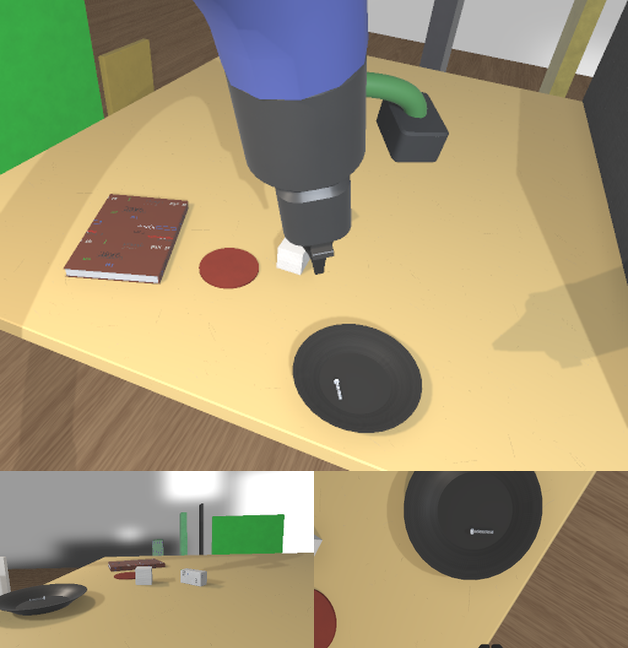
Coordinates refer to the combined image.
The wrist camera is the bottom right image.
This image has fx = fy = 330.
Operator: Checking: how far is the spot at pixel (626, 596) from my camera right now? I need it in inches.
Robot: In this image, the depth of the spot at pixel (626, 596) is roughly 42.0 in.
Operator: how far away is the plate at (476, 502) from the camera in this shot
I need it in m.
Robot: The camera is separated from the plate at (476, 502) by 0.413 m.
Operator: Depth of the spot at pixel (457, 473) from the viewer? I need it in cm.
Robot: The spot at pixel (457, 473) appears at a camera distance of 41.7 cm.
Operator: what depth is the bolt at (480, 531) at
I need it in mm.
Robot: The depth of the bolt at (480, 531) is 407 mm.
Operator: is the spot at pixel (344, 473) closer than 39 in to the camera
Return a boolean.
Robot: true
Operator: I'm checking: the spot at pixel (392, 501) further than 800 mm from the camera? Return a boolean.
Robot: false
